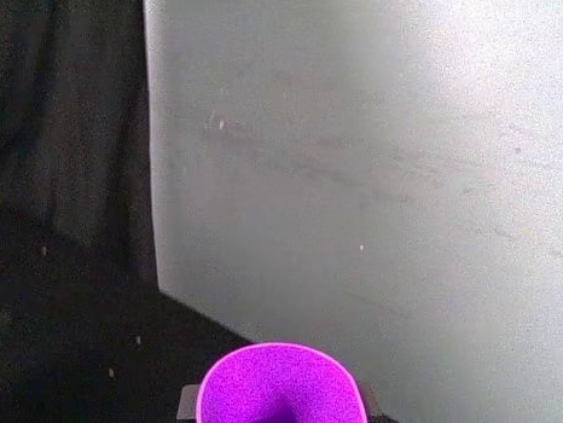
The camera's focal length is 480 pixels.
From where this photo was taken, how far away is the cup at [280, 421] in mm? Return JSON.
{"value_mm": 162}

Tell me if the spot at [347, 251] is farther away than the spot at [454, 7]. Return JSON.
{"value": true}

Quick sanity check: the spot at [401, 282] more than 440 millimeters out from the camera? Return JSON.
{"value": true}

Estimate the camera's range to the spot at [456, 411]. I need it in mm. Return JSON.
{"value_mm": 779}

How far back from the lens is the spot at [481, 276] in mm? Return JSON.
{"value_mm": 708}

